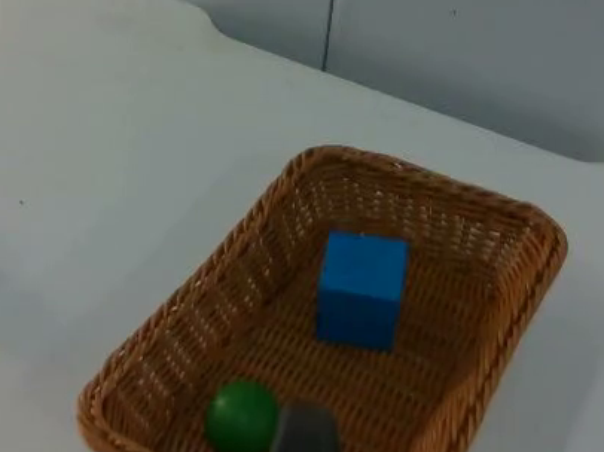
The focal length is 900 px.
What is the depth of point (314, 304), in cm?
60.1
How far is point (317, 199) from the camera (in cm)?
64.3
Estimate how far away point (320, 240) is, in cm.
64.1
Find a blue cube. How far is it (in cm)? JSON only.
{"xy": [365, 265], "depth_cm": 55.5}
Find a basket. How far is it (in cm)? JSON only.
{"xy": [487, 253], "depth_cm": 61.6}
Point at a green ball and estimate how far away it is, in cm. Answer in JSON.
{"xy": [243, 412], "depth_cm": 49.8}
